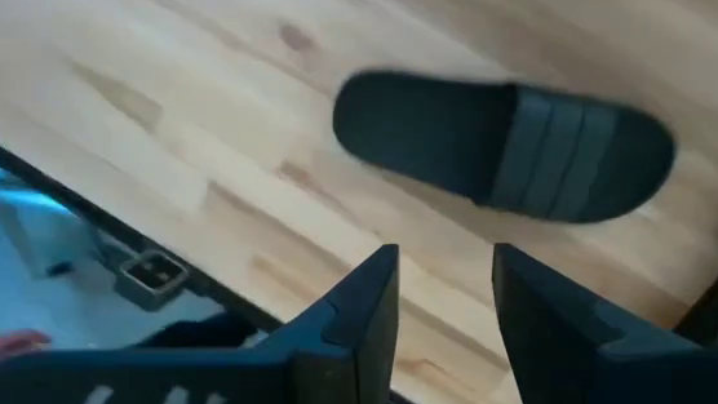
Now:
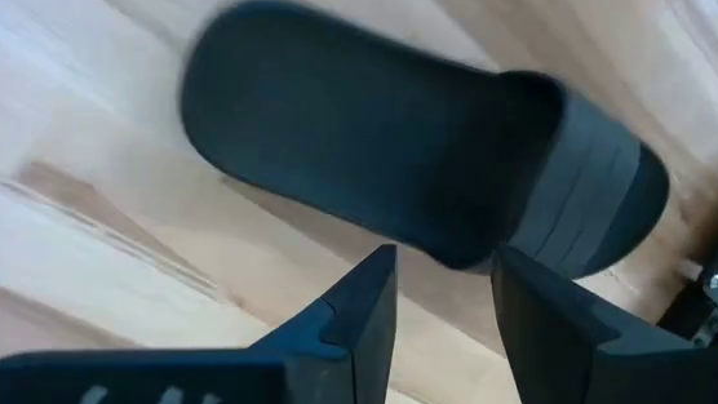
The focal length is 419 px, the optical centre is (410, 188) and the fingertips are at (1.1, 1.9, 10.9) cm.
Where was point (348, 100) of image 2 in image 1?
[417, 112]
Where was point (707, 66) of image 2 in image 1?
out of view
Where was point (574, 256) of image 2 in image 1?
[562, 206]
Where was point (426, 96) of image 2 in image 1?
[458, 102]
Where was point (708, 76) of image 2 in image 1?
out of view
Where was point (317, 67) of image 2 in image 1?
[399, 98]
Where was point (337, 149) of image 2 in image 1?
[415, 141]
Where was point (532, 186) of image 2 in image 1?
[502, 157]
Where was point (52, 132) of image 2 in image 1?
[289, 147]
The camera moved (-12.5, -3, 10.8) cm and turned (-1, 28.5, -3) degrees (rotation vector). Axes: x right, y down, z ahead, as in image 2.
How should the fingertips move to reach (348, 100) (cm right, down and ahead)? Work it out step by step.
Same point in image 1: (417, 112)
Lens distortion: small
Without the rotation = (417, 112) rotated by (1, -28.5, 3) degrees = (196, 89)
Disparity in x = 196 - 348 = -152 px
Pixels from centre = 196 - 410 = -214 px
Depth = (focal length * move right - pixels from centre * move ahead) / disparity = (419 * (-12.5) - (-214) * 10.8) / (-152) = (-5237.5 - (-2311.2)) / (-152) = -2926.3 / (-152) = 19.3 cm
Right of the camera = (x - centre x) * depth / focal length = (348 - 410) * 19.3 / 419 = -2.9 cm
Down from the camera = (y - centre y) * depth / focal length = (100 - 188) * 19.3 / 419 = -4.1 cm
From the fingertips = (right, down, depth) - fingertips = (-2.9, -4.1, 19.3) - (1.1, 1.9, 10.9) = (-4.0, -6.0, 8.4) cm
Is that point where the fingertips would close? no
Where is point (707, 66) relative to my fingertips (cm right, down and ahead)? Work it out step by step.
Same point in image 1: out of view, so can't triangulate
Depth: about 26.9 cm
Right of the camera: about 19.3 cm
Down from the camera: about -7.9 cm
From the fingertips = (right, down, depth) - fingertips = (19.3, -7.9, 26.9) - (1.1, 1.9, 10.9) = (18.2, -9.8, 16.0) cm
Is that point where the fingertips would close? no
